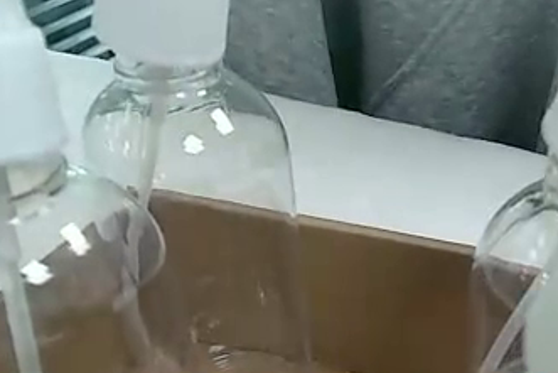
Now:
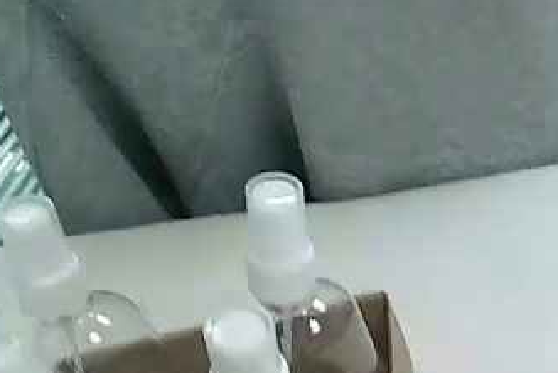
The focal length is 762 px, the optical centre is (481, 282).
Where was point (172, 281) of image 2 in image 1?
[320, 192]
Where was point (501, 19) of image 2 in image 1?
out of view
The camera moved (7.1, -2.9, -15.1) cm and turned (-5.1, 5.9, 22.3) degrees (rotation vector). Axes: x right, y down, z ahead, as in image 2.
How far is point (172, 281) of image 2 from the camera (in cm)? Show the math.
Same point in image 1: (320, 192)
Lens distortion: small
Without the rotation = (320, 192) rotated by (5.1, -5.9, -22.3) degrees = (199, 207)
Shift in y = 207 - 281 = -74 px
Pixels from centre = 207 - 282 = -75 px
Depth = (focal length × move down - pixels from centre × move ahead) / shift = (762 × (-2.9) - (-75) × (-15.1)) / (-74) = (-2209.8 - 1132.5) / (-74) = -3342.3 / (-74) = 45.2 cm
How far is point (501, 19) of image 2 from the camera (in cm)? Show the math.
Same point in image 1: out of view, so can't triangulate
Estimated depth ≈ 41.4 cm
